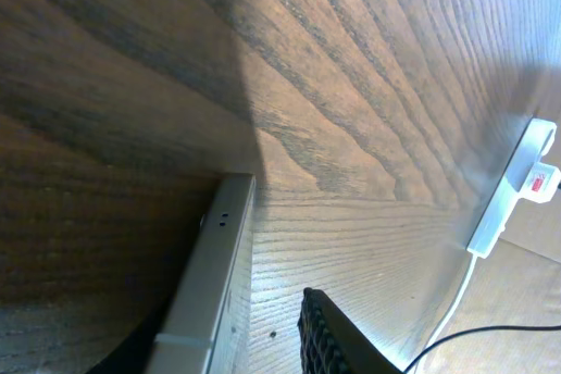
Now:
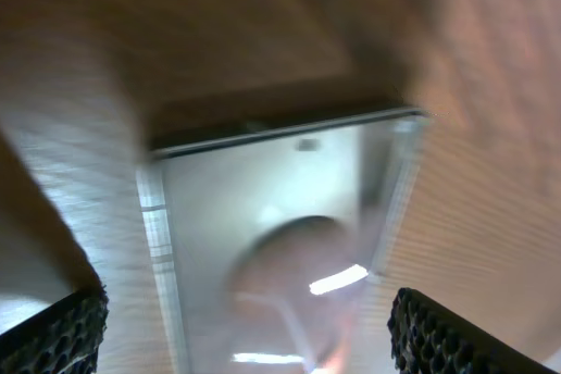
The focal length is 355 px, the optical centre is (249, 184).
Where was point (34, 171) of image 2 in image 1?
out of view
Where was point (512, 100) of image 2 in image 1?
[347, 141]
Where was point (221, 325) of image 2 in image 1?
out of view
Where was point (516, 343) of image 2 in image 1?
[417, 310]
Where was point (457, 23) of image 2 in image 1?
[262, 97]
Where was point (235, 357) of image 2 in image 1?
out of view
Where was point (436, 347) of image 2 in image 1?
on the gripper
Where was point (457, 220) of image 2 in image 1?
[330, 255]
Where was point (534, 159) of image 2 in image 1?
[384, 178]
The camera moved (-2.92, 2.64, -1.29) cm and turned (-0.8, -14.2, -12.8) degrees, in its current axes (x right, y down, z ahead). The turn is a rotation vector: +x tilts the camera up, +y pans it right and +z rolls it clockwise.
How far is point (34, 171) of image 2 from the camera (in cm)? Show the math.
In image 1: out of view, so can't triangulate
Estimated depth ≈ 7.3 cm
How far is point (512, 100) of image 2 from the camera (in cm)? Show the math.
In image 1: (347, 141)
Lens distortion: small
Without the rotation = (347, 141) rotated by (0.8, 14.2, 12.8) degrees = (459, 167)
Disparity in y = 167 − 100 = 67 px
Pixels from centre = 167 − 184 = -17 px
Depth = (focal length × move down − pixels from centre × move ahead) ÷ disparity = (355 × 2.64 − (-17) × (-1.29)) ÷ 67 = (937.2 − 21.93) ÷ 67 = 915.27 ÷ 67 = 13.7 cm
